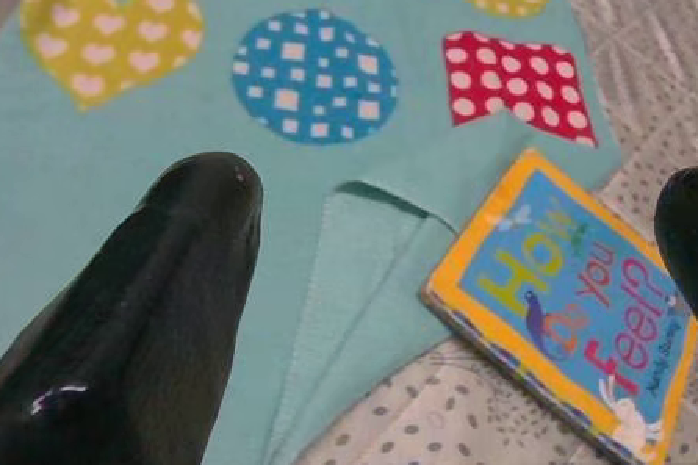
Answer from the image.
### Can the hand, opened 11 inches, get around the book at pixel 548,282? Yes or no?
yes

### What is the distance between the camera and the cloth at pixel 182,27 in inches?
18.4 inches

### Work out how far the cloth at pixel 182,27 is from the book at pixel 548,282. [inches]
12.6 inches

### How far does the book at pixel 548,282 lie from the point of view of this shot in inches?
16.9 inches

